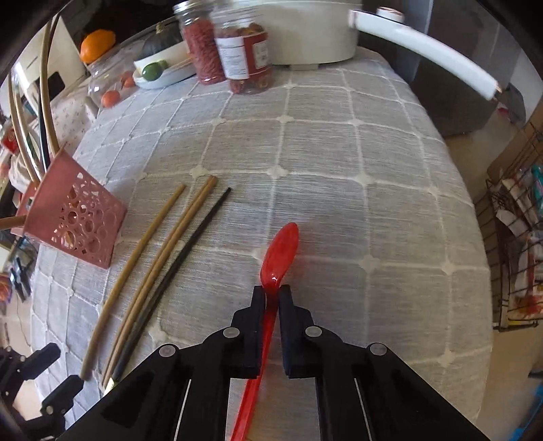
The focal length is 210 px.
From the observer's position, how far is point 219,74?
0.22m

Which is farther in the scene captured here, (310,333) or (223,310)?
(223,310)

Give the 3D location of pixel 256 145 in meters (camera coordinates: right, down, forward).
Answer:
(-0.015, -0.085, 0.177)

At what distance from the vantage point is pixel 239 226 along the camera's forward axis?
0.15 meters

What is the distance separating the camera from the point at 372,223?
0.14 meters

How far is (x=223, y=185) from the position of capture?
166 mm

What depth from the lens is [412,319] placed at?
11.2cm

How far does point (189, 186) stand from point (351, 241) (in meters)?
0.14

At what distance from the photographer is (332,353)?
65mm

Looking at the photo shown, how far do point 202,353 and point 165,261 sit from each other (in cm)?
10.2

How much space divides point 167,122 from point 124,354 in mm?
258

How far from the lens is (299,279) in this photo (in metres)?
0.13

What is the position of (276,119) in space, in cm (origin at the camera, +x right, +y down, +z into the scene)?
(0.3, -12.1, 18.8)

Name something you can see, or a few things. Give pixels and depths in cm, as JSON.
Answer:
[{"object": "long red plastic spoon", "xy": [282, 251], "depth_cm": 12.4}]

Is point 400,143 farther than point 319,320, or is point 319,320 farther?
point 400,143

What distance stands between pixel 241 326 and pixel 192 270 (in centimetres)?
7.3

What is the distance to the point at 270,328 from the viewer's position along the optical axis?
116 millimetres
